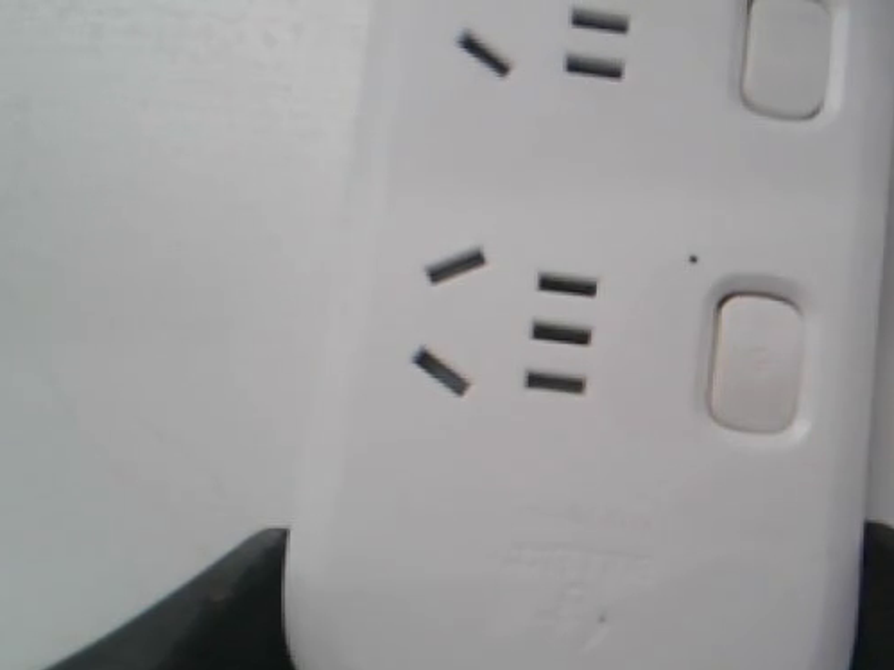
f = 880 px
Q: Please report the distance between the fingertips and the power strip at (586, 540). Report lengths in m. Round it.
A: 0.02 meters from the fingertips.
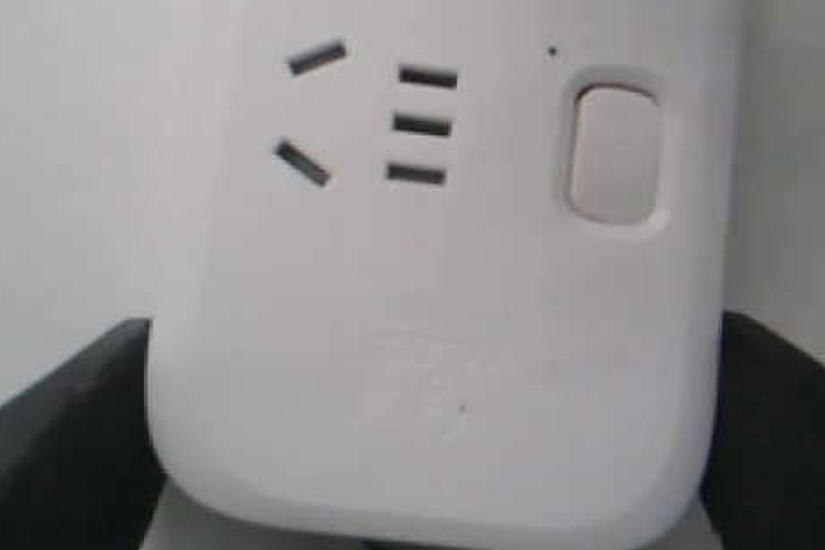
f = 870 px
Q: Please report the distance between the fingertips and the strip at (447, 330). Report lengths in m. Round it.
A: 0.02 meters from the fingertips.
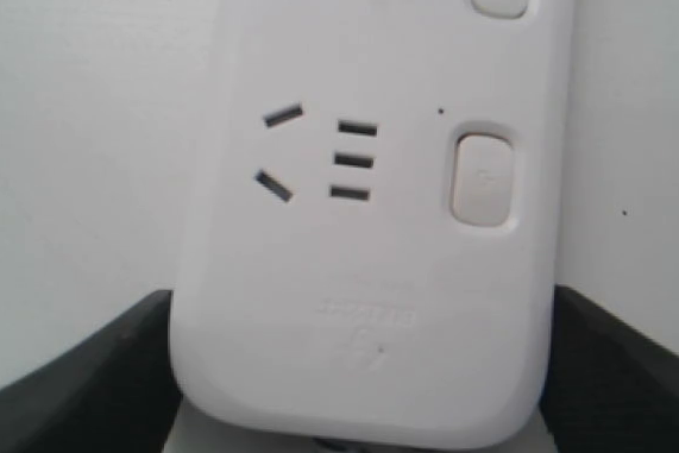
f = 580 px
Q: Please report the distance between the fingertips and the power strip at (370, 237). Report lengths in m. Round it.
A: 0.03 meters from the fingertips.
